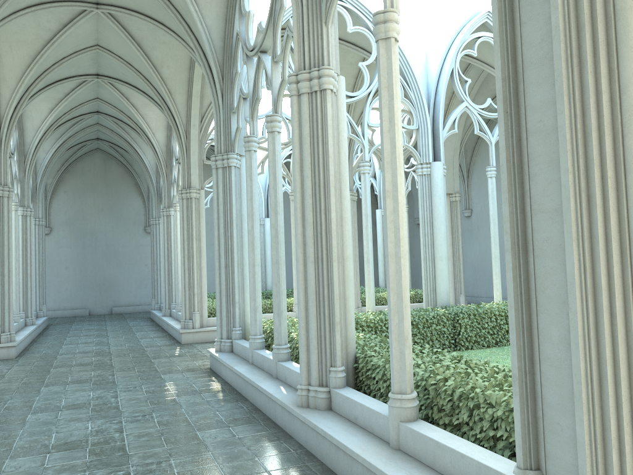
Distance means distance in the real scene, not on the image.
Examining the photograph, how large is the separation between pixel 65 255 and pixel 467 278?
59.7 feet

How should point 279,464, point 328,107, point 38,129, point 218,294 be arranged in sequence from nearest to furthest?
1. point 279,464
2. point 328,107
3. point 218,294
4. point 38,129

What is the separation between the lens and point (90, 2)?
11.9m

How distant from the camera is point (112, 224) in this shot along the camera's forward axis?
25952 millimetres

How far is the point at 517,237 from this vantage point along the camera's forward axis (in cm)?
289

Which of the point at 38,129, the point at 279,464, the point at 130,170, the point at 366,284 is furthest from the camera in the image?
the point at 130,170

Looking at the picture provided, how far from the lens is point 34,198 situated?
20.5 m

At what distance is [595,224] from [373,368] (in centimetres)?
364

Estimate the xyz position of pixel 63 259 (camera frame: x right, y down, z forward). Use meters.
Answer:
(-11.59, 1.00, 25.09)

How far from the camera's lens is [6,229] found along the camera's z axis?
1309cm

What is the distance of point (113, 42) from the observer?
13.7m

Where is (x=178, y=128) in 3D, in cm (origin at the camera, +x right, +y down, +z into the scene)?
(-366, -289, 1459)

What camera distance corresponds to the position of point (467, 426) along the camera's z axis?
4379 millimetres

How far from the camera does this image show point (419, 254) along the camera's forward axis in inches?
1084

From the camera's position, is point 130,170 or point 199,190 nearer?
point 199,190

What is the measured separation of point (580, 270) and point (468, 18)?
12.0 m

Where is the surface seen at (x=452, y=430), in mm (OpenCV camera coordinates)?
(1141, 1617, 4588)

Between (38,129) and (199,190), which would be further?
(38,129)

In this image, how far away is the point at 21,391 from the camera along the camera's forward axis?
9.04m

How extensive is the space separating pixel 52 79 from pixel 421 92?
972 centimetres

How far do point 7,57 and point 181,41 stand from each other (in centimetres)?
460

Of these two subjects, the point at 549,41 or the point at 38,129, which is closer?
the point at 549,41

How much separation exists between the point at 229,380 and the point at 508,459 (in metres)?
6.15
